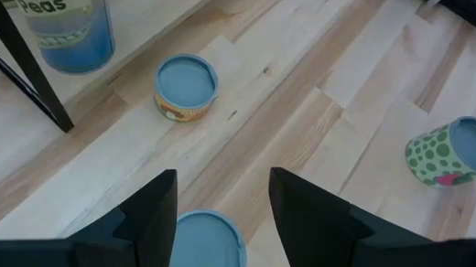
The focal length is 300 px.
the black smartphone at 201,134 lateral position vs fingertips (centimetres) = No black smartphone visible
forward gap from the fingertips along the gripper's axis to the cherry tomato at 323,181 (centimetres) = No cherry tomato visible
tool tip to the can at 207,250 along axis (centimetres) = 8.1
